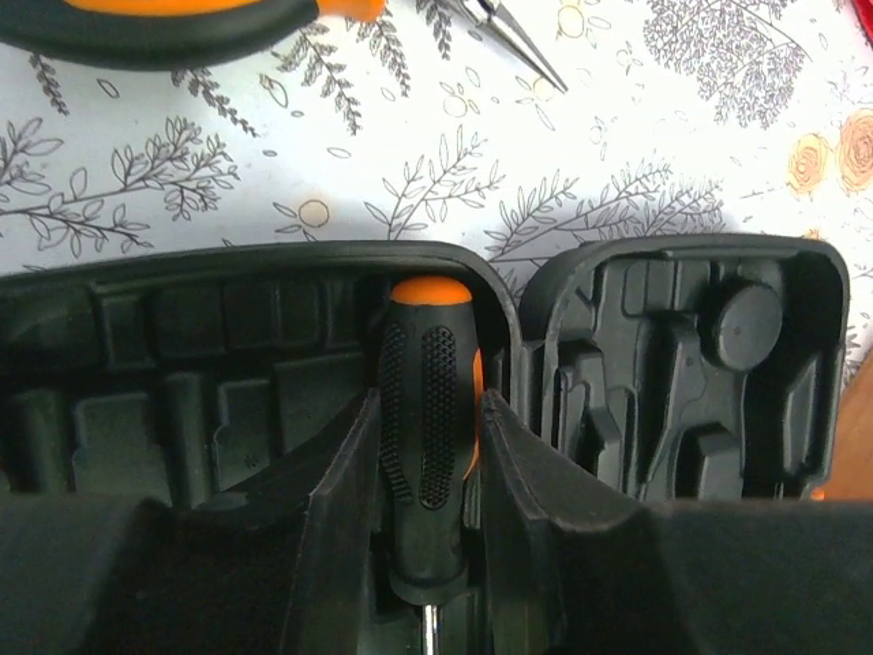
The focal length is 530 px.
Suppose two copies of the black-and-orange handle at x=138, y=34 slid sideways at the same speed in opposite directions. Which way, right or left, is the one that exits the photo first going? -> left
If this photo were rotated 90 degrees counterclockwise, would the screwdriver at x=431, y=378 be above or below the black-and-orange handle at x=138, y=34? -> above
